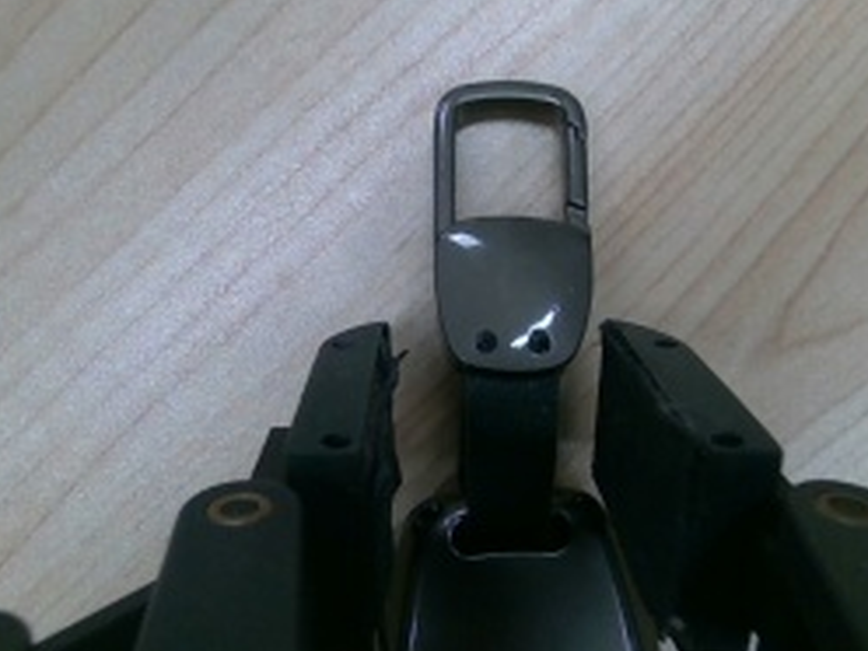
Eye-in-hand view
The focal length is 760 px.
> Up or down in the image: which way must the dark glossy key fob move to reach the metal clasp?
Up
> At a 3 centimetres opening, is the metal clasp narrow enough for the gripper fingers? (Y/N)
Y
